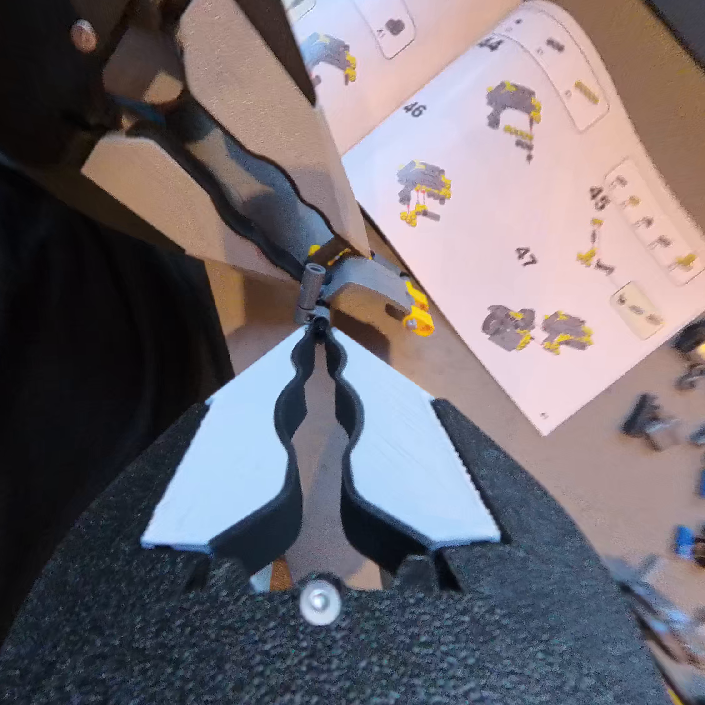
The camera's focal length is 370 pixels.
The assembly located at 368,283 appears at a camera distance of 6.1 in.
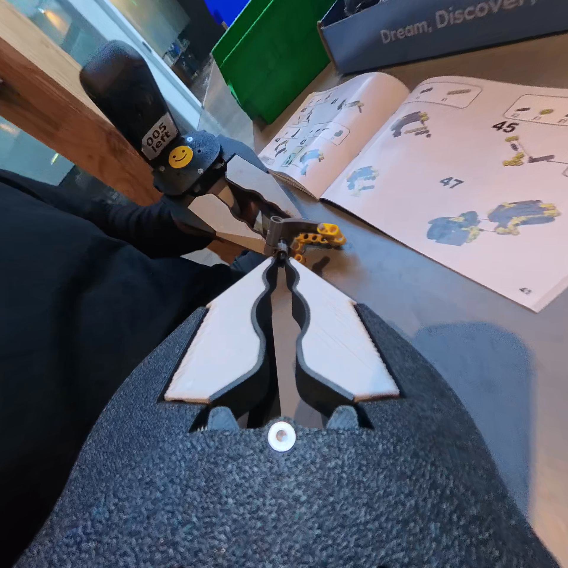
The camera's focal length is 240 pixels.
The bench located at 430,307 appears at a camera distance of 5.5 in.
